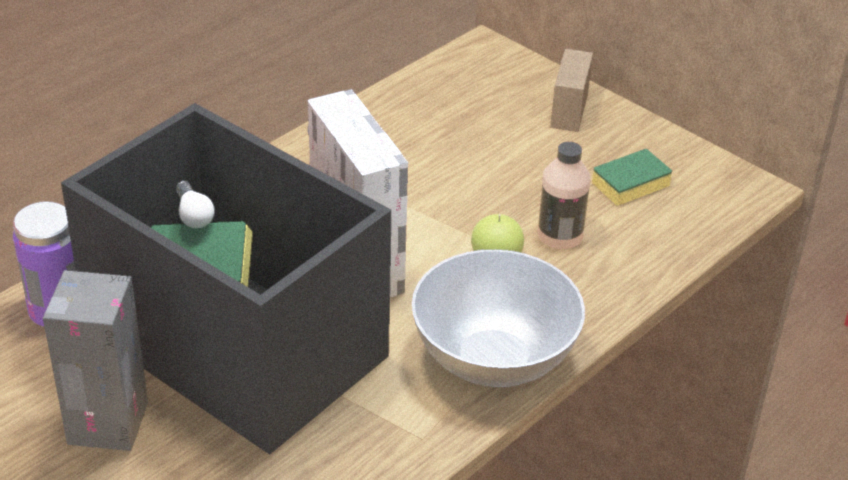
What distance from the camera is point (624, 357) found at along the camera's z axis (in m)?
2.398

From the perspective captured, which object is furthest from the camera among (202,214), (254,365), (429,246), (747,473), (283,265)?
(747,473)

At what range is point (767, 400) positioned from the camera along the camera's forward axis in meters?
2.940

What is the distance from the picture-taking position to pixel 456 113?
2.084 metres

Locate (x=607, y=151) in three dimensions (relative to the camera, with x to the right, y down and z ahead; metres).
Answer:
(0.254, -0.122, 2.024)

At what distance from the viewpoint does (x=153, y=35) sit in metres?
3.906

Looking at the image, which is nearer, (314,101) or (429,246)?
(314,101)

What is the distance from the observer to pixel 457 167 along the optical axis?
198.7 cm

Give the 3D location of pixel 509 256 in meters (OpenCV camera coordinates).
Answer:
(0.101, 0.020, 1.736)

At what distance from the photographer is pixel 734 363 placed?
2221 mm

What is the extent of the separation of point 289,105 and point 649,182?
1.869 meters

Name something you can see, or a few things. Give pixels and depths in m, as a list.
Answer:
- box [571, 90]: 2.015 m
- bulb [194, 206]: 1.627 m

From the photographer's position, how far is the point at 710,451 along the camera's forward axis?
2356mm

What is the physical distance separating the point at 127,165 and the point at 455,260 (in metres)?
0.394

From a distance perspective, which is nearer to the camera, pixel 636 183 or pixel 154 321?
pixel 154 321

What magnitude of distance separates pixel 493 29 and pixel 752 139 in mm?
468

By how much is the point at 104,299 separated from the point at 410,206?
21.23 inches

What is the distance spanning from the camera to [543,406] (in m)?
1.664
